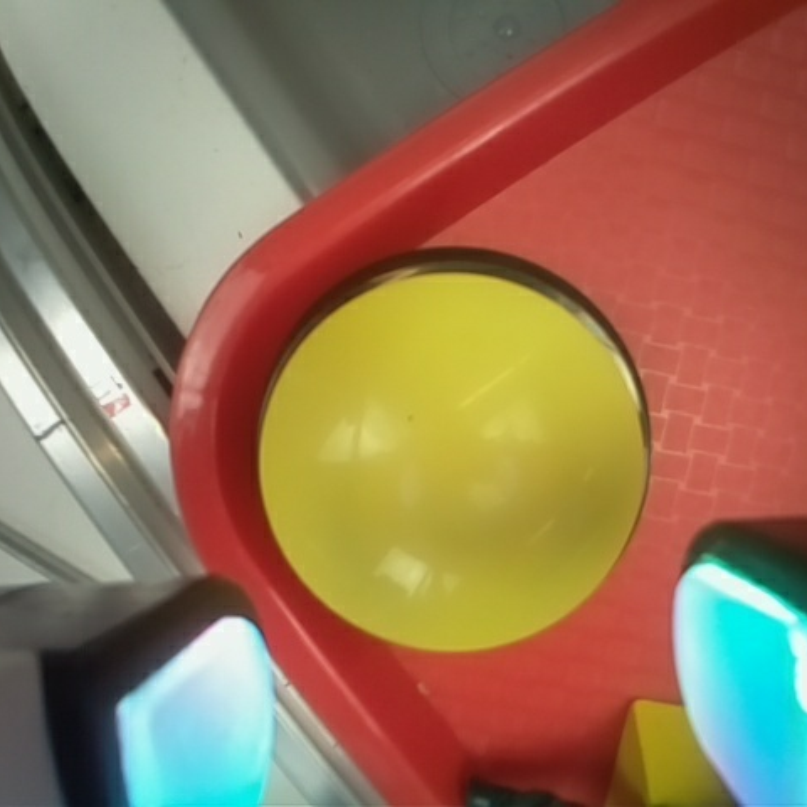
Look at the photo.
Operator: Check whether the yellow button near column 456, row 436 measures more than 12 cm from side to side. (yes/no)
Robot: No.
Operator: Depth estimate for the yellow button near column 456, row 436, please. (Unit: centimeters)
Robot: 9.5 cm.
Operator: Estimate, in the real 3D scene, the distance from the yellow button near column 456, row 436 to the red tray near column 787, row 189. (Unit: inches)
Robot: 4.0 in.
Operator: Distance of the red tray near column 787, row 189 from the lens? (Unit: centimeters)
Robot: 12.8 cm.
